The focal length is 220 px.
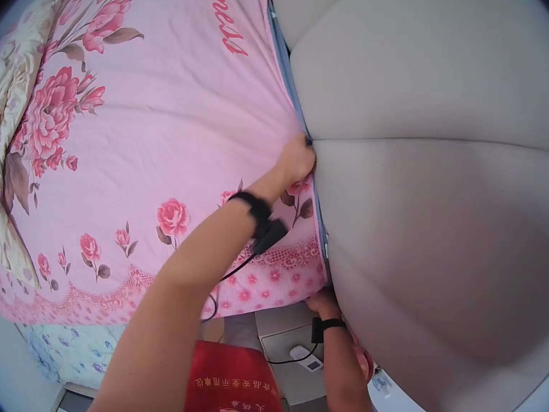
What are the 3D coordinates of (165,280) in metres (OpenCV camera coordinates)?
(-0.126, 0.084, 0.221)

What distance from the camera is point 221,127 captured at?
41.0cm

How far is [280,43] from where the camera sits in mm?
389

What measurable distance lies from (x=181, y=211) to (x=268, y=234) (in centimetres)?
20.8

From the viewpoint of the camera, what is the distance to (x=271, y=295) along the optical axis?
500mm

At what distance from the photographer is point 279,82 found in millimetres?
418

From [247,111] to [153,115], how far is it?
0.652 ft

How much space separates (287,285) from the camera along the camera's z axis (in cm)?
50.0

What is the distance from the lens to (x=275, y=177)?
33.5 centimetres

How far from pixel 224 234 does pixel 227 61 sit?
0.37 metres

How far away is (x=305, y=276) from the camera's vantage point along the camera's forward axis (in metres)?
0.51

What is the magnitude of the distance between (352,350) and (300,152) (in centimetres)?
40.7

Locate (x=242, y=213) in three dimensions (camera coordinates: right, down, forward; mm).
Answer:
(-43, 11, 295)

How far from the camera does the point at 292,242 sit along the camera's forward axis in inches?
18.95

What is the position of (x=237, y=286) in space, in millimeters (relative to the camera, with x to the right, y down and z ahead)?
(-86, 185, 479)

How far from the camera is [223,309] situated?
504 mm

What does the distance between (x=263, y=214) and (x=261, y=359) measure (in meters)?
0.49

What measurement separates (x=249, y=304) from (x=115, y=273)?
36.6 centimetres
